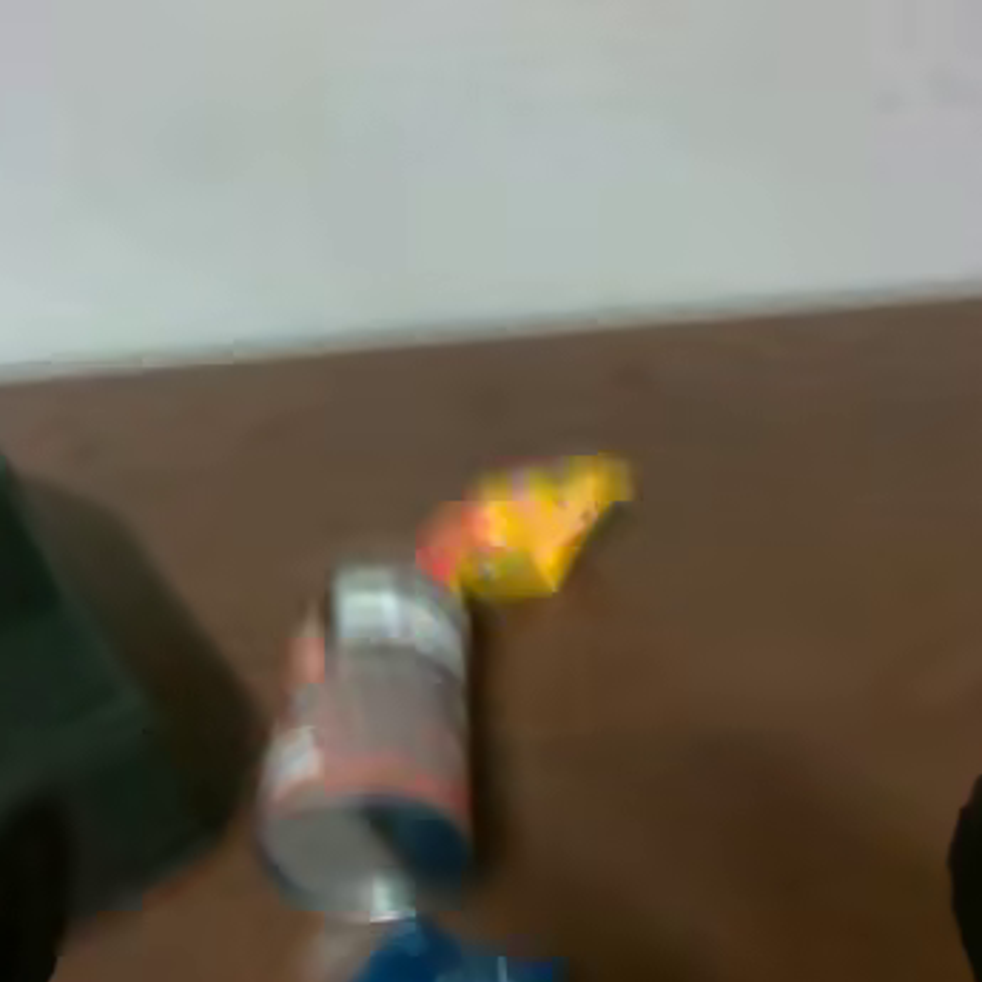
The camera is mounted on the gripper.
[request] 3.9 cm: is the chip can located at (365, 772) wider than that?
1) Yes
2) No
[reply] 1
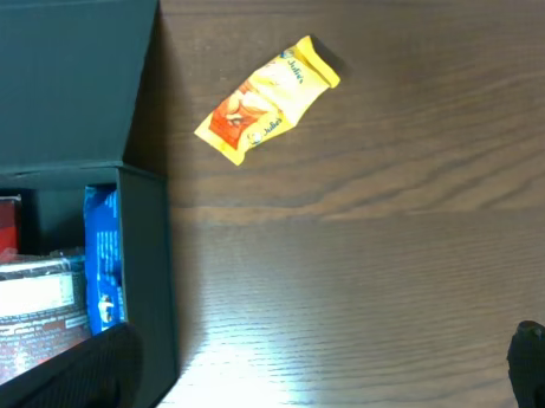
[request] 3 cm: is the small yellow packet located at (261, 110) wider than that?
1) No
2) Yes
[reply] 2
